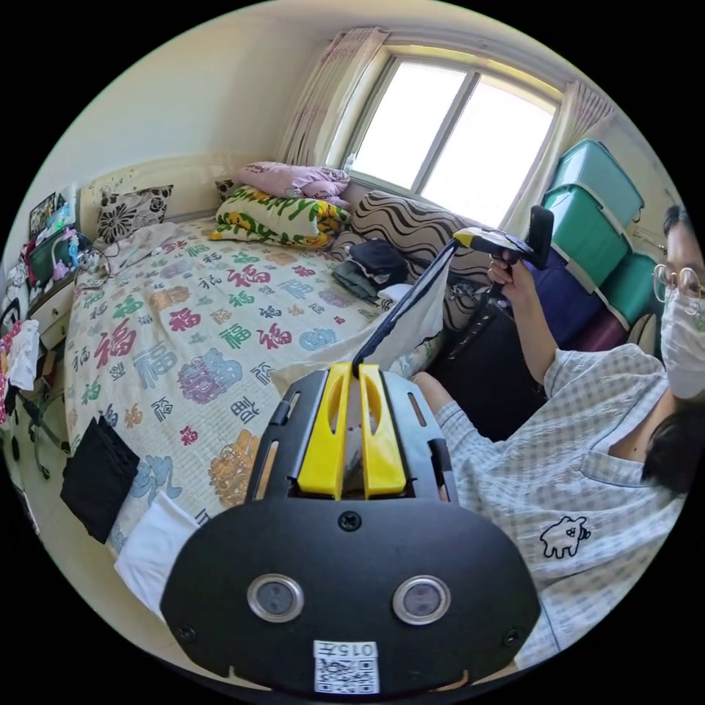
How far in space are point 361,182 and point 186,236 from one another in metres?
1.472

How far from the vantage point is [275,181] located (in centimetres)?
110.0

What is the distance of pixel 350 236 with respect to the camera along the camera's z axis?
137.0cm

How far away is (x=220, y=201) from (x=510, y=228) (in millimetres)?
2481

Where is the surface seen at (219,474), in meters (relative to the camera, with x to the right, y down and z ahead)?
(-0.341, 0.289, 0.411)

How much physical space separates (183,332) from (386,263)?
103.3cm

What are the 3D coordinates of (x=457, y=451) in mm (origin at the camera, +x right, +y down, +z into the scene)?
(292, 257, 508)

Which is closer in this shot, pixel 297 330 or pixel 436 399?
pixel 436 399

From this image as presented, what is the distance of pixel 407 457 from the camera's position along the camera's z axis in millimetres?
69

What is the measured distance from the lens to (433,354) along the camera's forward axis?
1.161 metres

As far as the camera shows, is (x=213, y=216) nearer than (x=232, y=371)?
No

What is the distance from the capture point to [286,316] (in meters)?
0.848

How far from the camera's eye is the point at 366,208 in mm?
1255

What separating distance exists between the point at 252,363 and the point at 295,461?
0.662m

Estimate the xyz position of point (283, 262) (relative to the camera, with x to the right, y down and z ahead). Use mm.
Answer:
(-442, -611, 1168)

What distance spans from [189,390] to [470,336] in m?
1.171

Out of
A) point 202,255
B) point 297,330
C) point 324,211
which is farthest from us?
point 324,211

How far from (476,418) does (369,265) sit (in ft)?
3.466

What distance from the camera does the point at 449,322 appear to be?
122.9 centimetres

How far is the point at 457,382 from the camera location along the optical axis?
41.67 inches

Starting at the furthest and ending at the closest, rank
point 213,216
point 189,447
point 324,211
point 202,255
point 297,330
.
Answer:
point 213,216 > point 324,211 > point 202,255 > point 297,330 > point 189,447

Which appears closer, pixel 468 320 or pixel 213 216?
pixel 468 320

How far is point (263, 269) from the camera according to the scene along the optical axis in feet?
3.437
